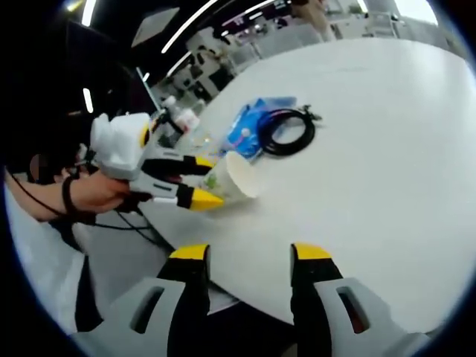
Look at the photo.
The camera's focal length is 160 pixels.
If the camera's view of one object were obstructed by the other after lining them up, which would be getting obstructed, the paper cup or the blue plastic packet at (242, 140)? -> the blue plastic packet
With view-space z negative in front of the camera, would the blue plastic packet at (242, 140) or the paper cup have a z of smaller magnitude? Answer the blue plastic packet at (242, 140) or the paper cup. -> the paper cup
